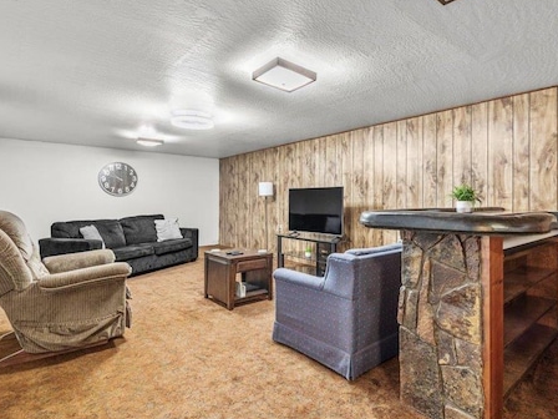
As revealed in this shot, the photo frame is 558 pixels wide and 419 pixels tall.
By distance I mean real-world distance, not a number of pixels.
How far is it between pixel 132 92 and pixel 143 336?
7.51 ft

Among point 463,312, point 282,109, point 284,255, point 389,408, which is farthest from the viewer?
point 284,255

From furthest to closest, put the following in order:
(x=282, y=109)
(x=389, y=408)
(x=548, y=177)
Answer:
(x=282, y=109) > (x=548, y=177) > (x=389, y=408)

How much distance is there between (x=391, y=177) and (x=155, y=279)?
370cm

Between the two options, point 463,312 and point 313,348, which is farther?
point 313,348

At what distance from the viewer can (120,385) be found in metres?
2.33

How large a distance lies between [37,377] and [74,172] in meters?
5.12

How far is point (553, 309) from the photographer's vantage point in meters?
2.56

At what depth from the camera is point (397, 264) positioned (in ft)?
7.74

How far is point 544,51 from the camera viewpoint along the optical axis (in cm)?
212

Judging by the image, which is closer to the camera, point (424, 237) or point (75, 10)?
point (424, 237)

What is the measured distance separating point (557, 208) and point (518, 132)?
83cm

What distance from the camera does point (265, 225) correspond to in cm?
683

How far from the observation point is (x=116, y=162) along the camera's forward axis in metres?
7.20

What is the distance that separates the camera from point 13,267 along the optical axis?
2587 millimetres

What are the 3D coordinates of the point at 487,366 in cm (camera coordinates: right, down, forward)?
(100, 74, 148)

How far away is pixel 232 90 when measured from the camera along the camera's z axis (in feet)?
10.6

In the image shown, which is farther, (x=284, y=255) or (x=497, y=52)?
(x=284, y=255)

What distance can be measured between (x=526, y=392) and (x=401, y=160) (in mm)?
2920

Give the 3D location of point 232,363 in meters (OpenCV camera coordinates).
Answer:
(-0.31, 1.11, 2.52)

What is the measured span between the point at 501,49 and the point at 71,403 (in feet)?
11.7

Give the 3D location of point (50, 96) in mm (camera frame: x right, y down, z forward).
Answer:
(-2292, -1165, 3741)

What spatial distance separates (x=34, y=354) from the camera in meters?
2.73
